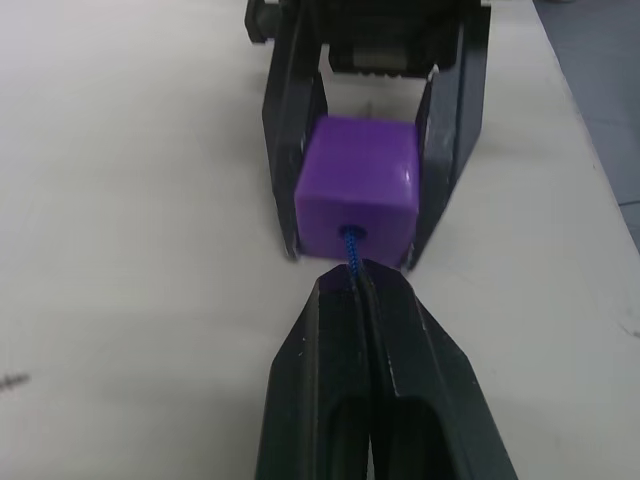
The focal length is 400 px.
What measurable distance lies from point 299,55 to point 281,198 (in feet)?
0.138

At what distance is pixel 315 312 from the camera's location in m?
0.072

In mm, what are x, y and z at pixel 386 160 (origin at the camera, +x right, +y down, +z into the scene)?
(17, -20, 101)

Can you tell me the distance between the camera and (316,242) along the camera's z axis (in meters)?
0.109

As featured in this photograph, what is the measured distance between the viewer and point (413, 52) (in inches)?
4.64

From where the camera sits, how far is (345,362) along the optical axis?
61 mm

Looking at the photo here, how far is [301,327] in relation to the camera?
0.072 meters

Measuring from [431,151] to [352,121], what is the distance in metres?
0.024

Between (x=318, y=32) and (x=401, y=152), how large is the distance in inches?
1.99

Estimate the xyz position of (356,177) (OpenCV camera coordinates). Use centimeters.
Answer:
(0.9, -1.6, 9.9)

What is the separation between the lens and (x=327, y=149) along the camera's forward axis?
104 mm

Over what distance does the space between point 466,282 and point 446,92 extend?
0.051 metres

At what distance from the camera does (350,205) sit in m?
0.097

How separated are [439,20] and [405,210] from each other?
59 mm

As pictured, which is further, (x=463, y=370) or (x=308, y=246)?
(x=308, y=246)

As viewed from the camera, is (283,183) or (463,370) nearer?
(463,370)

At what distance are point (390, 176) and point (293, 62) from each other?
0.145 feet

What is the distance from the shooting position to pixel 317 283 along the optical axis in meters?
0.082

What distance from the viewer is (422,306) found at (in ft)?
0.240

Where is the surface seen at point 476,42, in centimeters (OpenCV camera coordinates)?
(4.2, -5.3, 10.4)
